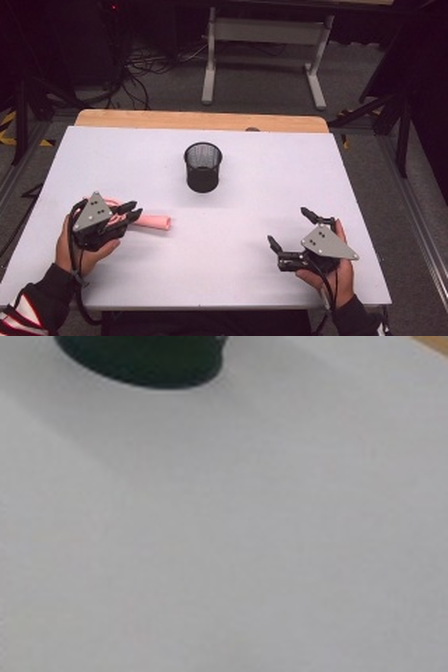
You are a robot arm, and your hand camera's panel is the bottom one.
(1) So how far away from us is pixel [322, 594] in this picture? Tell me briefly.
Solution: Roughly 23.3 centimeters from the viewpoint.
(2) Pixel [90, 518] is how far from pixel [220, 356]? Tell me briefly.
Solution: The distance is about 13.1 centimeters.
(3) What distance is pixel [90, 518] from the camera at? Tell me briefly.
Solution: 23.3 centimeters, roughly.
